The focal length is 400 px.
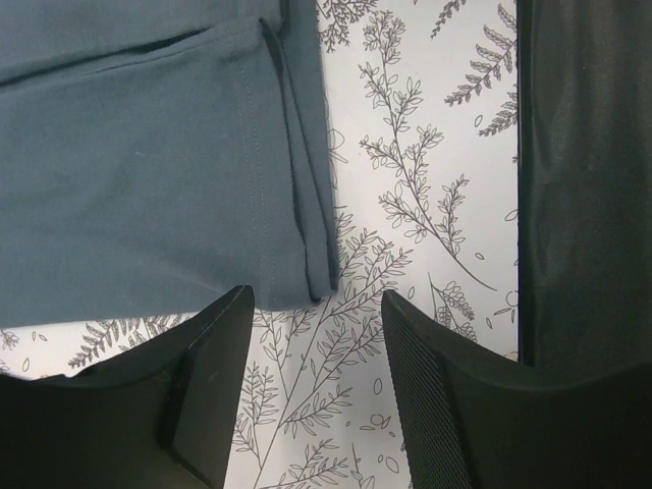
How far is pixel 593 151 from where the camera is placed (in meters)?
0.163

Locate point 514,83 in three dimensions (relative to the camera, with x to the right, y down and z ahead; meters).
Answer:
(0.082, -0.069, 0.165)

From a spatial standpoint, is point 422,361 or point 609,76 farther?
point 609,76

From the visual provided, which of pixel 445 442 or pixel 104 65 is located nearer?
pixel 445 442

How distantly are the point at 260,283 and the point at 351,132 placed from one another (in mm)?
80

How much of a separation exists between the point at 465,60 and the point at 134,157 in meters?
0.158

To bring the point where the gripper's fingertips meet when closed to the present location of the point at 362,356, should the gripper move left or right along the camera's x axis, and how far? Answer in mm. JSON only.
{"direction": "right", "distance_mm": 22}

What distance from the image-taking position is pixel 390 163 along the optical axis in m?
0.176

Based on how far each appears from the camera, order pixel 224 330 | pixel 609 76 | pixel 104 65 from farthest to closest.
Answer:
pixel 104 65 > pixel 609 76 > pixel 224 330

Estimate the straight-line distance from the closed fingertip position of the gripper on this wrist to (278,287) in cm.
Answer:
3.9

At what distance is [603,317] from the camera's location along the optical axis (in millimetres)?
169

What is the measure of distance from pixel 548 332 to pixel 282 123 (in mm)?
149

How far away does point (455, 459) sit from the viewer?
67 mm

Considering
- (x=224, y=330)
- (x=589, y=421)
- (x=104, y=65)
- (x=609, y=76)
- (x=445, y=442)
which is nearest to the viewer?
(x=589, y=421)

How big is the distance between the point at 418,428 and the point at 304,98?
0.142 m

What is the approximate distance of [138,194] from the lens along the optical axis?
196 mm

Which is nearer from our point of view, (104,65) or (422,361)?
(422,361)

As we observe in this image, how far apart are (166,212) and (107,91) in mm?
65

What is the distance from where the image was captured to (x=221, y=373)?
0.338ft

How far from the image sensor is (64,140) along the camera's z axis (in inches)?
7.81

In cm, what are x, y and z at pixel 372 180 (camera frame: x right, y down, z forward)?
(2.4, -3.0, 17.8)

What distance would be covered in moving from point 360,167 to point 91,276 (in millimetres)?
147

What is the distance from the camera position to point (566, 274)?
0.170 m

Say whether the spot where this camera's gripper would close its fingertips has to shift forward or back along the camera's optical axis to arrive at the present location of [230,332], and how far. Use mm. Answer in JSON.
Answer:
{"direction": "back", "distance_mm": 36}

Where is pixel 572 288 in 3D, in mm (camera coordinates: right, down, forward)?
(109, 17, 170)

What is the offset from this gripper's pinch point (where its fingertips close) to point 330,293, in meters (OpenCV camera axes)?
(0.007, 0.001, 0.021)

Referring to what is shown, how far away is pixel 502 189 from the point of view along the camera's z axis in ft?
0.559
